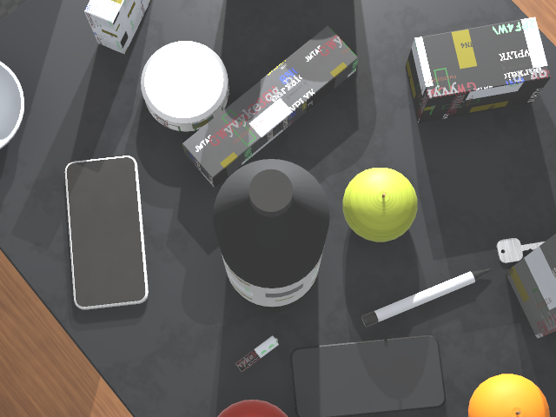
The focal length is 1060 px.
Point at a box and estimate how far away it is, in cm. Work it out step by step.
Location: (270, 106)
Edges: (196, 166), (345, 44)
Apparent span = sqrt((345 - 196)^2 + (166 - 44)^2) = 193 px
Physical span ≈ 18.8 cm
Distance = focal length * physical span / apparent span = 1060 * 18.8 / 193 = 103.3 cm
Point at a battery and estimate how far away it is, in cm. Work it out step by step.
Location: (257, 354)
Edges: (238, 367), (276, 339)
Apparent span = sqrt((276 - 238)^2 + (367 - 339)^2) = 47 px
Physical span ≈ 4.5 cm
Distance = focal length * physical span / apparent span = 1060 * 4.5 / 47 = 101.5 cm
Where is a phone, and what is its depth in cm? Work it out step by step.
Location: (106, 233)
Edges: (99, 158), (112, 306)
Apparent span = sqrt((112 - 99)^2 + (306 - 158)^2) = 149 px
Physical span ≈ 14.6 cm
Distance = focal length * physical span / apparent span = 1060 * 14.6 / 149 = 103.9 cm
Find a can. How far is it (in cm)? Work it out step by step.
Location: (185, 85)
Edges: (156, 50), (212, 118)
Apparent span = sqrt((212 - 156)^2 + (118 - 50)^2) = 88 px
Physical span ≈ 8.7 cm
Distance = focal length * physical span / apparent span = 1060 * 8.7 / 88 = 104.8 cm
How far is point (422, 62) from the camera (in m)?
0.987
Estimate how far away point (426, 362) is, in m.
0.993
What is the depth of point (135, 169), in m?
1.035
